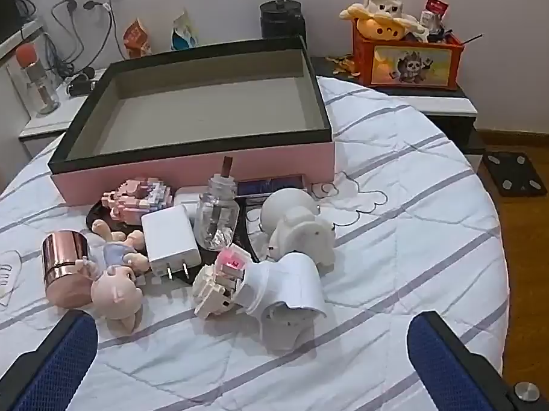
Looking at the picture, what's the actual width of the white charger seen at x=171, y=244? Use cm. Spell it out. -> Four centimetres.
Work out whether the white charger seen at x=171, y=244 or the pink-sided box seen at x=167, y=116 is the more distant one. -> The pink-sided box.
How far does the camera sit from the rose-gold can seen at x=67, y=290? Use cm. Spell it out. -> Twenty-seven centimetres.
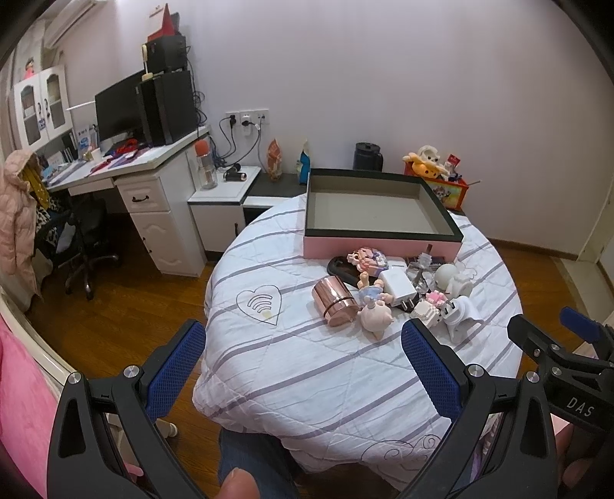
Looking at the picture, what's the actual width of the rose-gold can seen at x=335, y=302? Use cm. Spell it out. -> Five centimetres.
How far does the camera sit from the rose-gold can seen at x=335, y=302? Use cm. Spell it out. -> Twenty-nine centimetres.
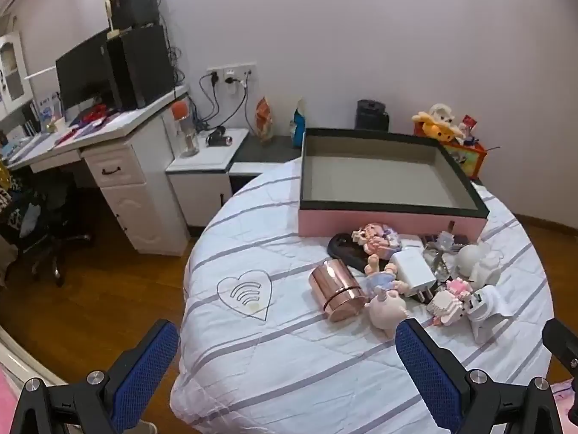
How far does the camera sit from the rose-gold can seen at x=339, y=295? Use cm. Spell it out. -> Twenty-five centimetres.
